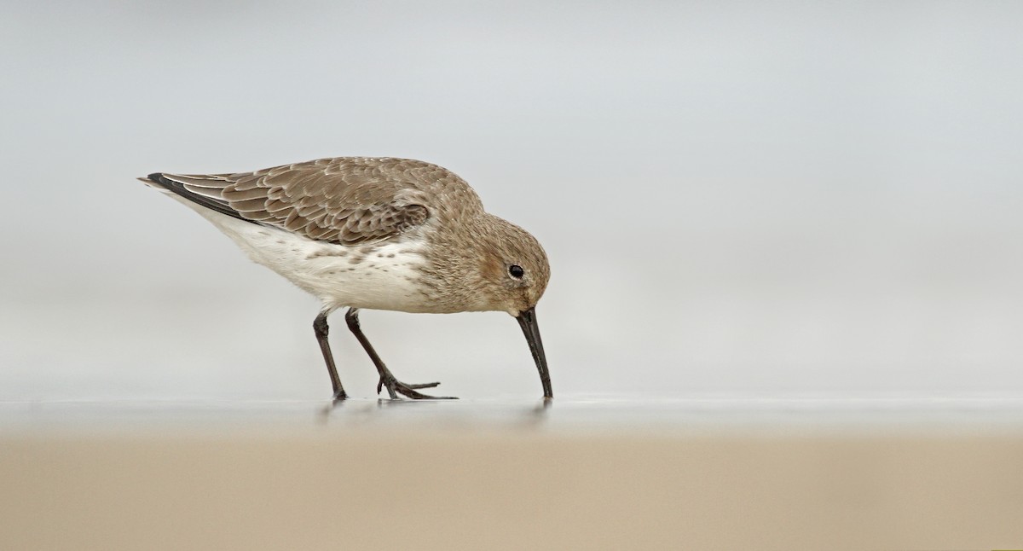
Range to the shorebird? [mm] 588
